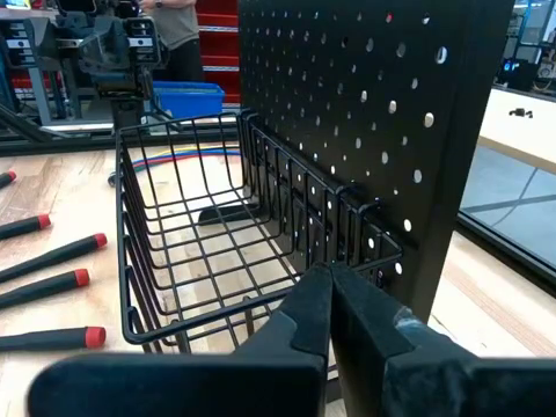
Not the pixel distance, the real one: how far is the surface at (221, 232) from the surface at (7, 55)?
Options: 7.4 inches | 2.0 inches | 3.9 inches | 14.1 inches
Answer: 14.1 inches
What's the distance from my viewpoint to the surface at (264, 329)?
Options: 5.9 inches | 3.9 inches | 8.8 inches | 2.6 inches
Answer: 2.6 inches
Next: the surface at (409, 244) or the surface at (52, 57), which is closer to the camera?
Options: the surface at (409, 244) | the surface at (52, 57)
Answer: the surface at (409, 244)
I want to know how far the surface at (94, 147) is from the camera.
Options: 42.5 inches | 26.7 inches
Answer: 26.7 inches
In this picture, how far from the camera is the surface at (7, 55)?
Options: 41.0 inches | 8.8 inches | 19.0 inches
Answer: 19.0 inches
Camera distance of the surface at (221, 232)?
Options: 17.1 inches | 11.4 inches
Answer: 17.1 inches
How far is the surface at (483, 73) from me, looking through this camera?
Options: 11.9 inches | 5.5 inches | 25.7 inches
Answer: 5.5 inches
